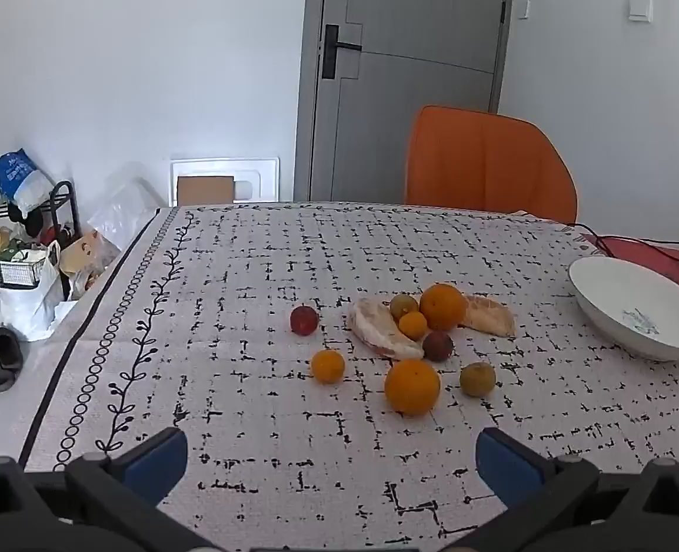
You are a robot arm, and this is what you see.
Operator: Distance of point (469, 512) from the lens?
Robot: Its depth is about 0.218 m.
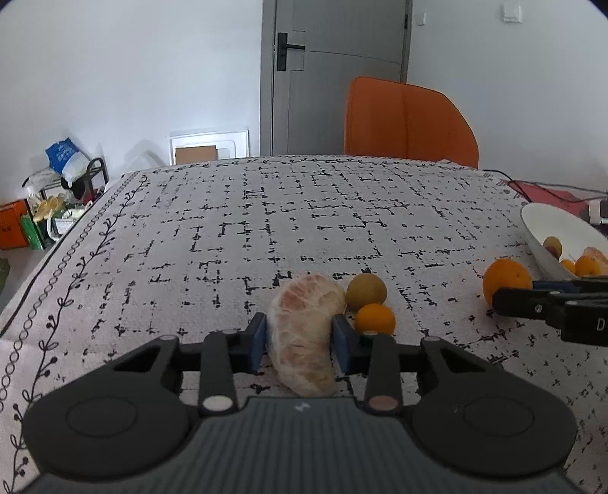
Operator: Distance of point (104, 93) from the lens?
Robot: Its depth is about 1.145 m.
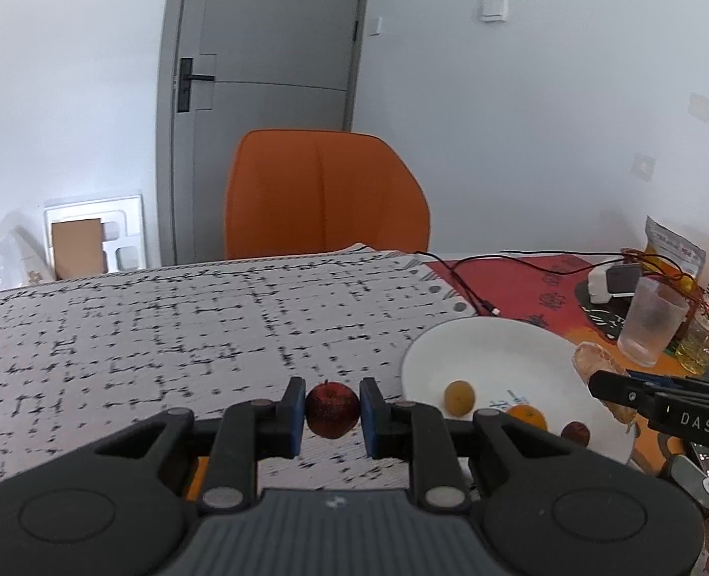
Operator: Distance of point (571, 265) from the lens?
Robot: Its depth is about 0.698 m.
